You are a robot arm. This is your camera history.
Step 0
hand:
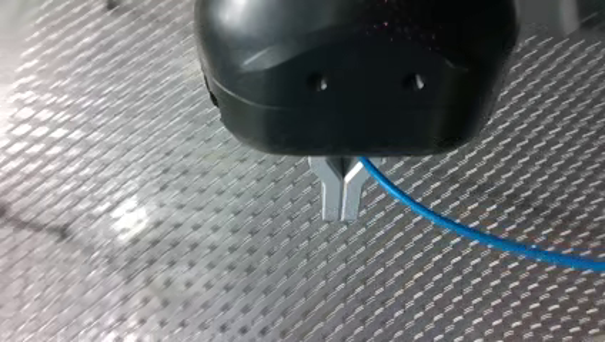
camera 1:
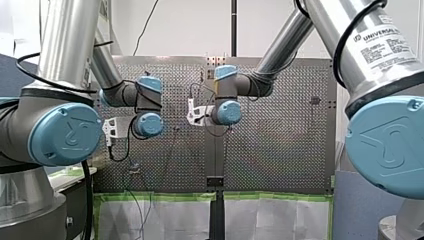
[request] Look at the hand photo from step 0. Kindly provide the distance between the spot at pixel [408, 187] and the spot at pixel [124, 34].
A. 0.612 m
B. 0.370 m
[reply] B.
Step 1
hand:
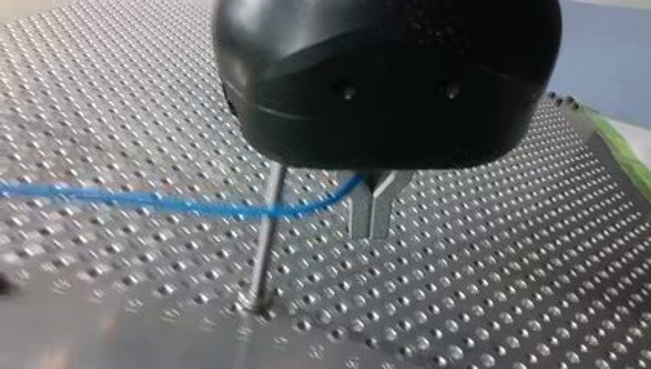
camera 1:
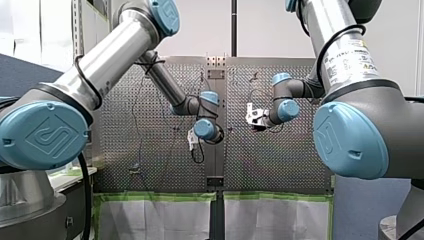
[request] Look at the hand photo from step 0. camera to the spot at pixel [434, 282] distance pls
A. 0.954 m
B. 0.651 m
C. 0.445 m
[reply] C.
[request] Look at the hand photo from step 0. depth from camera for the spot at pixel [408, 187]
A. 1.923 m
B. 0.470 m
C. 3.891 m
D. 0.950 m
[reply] B.
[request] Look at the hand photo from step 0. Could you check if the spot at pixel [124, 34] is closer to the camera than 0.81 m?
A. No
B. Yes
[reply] B.
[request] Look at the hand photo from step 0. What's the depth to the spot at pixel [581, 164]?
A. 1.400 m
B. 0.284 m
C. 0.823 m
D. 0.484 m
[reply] D.
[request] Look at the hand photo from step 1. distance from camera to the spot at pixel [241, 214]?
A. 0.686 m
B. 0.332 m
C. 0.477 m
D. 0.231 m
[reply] B.
